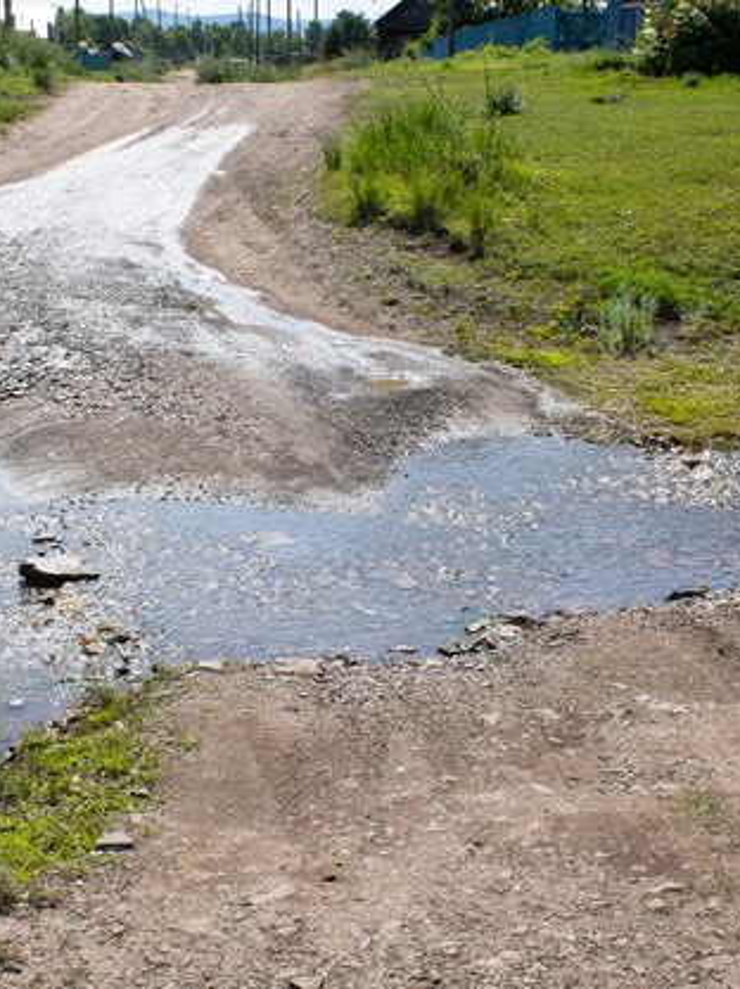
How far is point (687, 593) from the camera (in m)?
7.980
